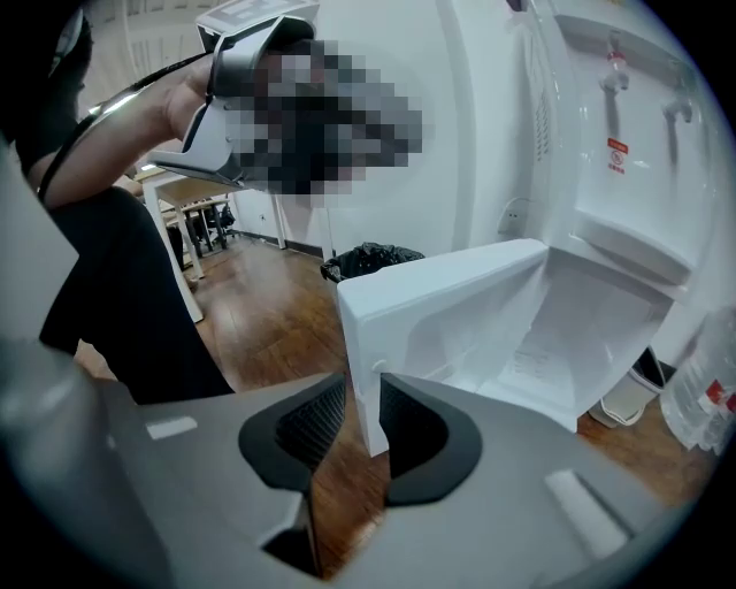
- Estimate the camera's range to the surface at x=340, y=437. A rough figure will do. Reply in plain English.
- Maybe 32 centimeters.
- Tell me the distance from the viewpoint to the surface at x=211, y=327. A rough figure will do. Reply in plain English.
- Roughly 64 centimeters.
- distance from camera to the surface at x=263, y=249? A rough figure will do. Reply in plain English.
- About 175 centimeters.
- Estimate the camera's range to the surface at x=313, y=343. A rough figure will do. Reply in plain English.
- 56 centimeters, roughly.
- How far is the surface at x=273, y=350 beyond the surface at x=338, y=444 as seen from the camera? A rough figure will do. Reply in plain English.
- Depth difference is 23 centimeters.
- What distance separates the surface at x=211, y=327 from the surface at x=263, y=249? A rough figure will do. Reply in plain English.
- It comes to 135 centimeters.
